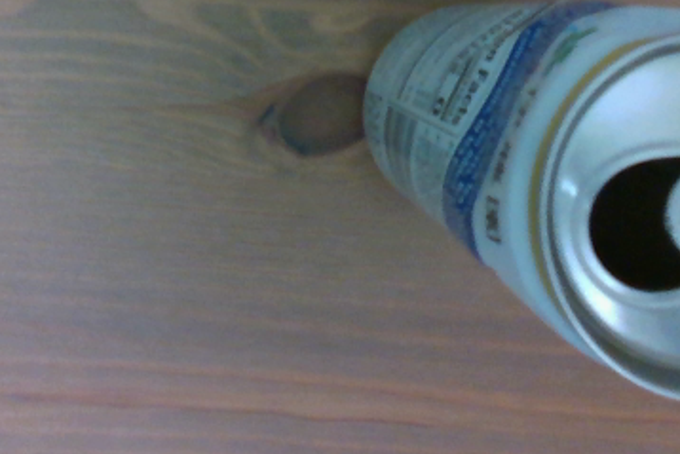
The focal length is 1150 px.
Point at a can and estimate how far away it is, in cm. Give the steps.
Pixel: (644, 200)
Opposite edges: (619, 8), (619, 371)
Size in the image = 371 - 8 = 363 px
True size ≈ 5.8 cm
Distance = focal length · true size / size in the image = 1150 · 5.8 / 363 = 18.4 cm
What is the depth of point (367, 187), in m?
0.305
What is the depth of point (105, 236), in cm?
29.9
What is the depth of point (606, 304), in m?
0.174
